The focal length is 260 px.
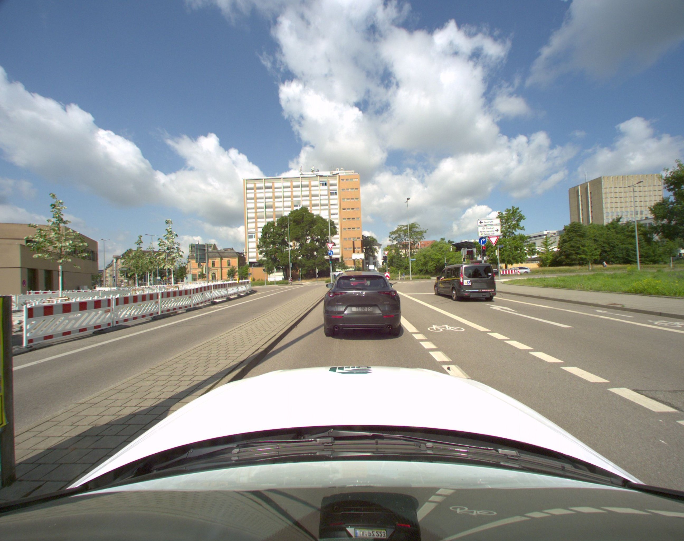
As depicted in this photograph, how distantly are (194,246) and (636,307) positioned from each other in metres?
37.9

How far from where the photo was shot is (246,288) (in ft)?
69.8

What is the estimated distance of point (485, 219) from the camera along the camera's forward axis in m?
19.8

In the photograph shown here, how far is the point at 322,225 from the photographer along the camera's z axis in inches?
2711

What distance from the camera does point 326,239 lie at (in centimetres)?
7508

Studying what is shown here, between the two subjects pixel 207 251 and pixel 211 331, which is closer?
pixel 211 331

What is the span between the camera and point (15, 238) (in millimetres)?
24624

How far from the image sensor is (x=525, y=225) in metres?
56.7

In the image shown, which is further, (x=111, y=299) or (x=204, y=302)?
(x=111, y=299)

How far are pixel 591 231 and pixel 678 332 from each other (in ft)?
266

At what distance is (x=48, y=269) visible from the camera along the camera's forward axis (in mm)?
22691

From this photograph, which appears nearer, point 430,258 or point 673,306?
point 673,306

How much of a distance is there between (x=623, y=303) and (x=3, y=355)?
18.2 m

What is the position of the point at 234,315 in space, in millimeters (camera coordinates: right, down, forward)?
(-4394, 1774, 10037)

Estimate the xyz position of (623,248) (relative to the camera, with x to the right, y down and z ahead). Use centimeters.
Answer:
(6808, -485, 6290)

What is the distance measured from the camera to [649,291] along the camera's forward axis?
10636mm

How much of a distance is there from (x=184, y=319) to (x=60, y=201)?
390 inches

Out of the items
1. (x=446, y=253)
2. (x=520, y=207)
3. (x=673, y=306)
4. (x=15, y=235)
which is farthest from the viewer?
(x=520, y=207)

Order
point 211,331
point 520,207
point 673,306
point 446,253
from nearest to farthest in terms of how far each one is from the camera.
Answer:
point 211,331, point 673,306, point 446,253, point 520,207

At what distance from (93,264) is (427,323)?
46.8 m

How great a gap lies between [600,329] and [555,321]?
1.05 meters

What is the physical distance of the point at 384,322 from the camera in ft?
17.7

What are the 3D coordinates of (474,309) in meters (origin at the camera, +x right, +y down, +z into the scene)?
(4.80, 1.50, 9.63)
